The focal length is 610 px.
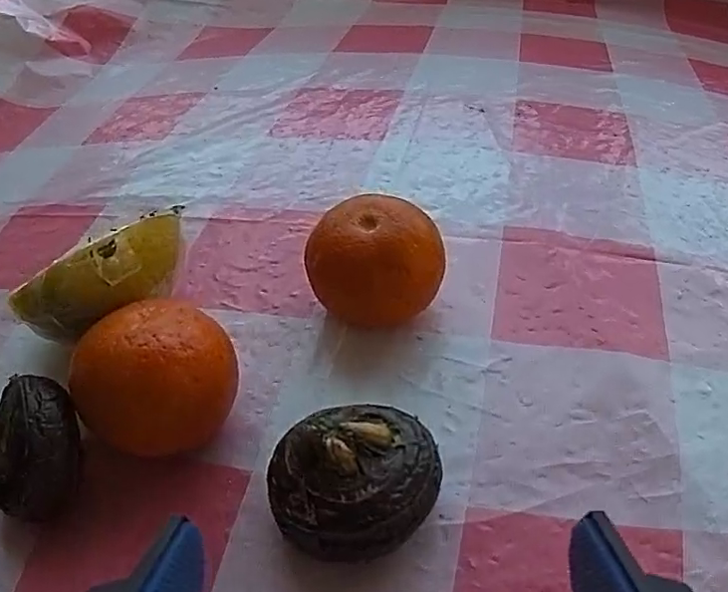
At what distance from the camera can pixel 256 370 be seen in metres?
0.182

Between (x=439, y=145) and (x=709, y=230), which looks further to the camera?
(x=439, y=145)

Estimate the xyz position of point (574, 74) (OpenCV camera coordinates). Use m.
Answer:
(0.118, -0.130, 0.322)

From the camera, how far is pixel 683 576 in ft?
0.401

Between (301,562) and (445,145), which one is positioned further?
(445,145)

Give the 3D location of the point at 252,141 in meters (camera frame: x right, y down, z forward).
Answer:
(-0.053, -0.074, 0.284)

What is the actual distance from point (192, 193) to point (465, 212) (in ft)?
0.378

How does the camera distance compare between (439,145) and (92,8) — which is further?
(92,8)

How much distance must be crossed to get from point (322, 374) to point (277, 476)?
0.154 feet

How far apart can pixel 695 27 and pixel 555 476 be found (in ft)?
1.360

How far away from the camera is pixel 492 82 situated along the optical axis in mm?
315

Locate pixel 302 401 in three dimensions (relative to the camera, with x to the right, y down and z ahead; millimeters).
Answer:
(-18, 30, 172)

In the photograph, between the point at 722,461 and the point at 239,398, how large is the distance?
139 mm

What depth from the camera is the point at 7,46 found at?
0.368 m

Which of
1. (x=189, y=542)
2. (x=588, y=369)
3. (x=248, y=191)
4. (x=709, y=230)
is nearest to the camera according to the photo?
(x=189, y=542)

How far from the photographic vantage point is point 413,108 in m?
0.294

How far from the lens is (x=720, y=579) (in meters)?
0.120

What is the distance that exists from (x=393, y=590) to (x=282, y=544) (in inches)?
1.19

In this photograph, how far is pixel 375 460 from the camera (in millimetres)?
132

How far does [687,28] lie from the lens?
39.4cm

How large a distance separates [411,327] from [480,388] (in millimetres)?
31

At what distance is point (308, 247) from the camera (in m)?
0.184

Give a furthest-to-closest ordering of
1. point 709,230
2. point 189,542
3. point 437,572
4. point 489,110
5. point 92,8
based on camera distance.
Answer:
point 92,8, point 489,110, point 709,230, point 437,572, point 189,542
